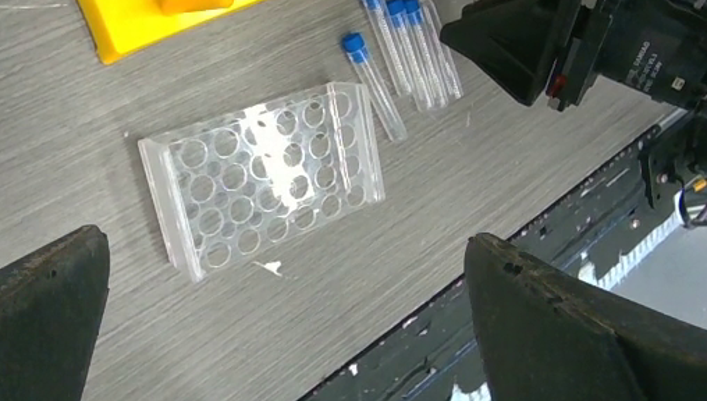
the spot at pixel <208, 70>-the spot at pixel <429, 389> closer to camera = spot at pixel <208, 70>
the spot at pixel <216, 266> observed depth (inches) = 13
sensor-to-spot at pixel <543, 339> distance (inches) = 4
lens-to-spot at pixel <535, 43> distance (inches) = 14
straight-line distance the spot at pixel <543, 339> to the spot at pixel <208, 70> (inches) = 11
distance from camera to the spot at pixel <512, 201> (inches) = 21
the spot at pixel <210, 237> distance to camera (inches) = 13
